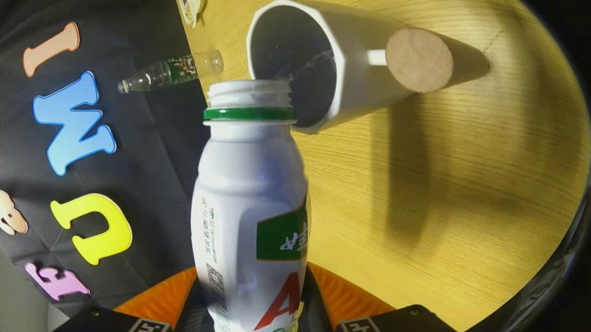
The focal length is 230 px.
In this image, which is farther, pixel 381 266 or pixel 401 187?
pixel 381 266

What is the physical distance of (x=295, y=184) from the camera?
91 millimetres

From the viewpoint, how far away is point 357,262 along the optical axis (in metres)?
0.301

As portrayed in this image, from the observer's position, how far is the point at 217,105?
85 millimetres

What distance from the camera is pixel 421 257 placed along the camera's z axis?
0.200 meters

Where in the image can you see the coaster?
(419, 59)

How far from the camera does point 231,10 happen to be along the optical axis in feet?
0.951

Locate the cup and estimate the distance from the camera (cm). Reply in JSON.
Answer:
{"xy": [348, 71], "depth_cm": 8.3}

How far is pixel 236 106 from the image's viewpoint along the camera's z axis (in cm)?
8.3

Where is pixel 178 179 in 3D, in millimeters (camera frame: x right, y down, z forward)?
(-408, 54, 728)

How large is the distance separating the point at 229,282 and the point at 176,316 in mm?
32

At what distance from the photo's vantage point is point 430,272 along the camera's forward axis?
19.3 cm

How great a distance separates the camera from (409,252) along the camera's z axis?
21.5cm

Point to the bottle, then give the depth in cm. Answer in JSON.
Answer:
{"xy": [250, 224], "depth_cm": 8.1}

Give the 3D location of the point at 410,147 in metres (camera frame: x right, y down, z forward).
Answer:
(0.099, -0.018, 0.177)

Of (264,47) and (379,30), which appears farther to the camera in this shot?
(264,47)

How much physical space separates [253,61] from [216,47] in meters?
0.359

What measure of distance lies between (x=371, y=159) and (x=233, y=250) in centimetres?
17.7

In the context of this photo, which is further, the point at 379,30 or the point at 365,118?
the point at 365,118

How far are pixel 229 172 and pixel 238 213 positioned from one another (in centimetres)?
1.8
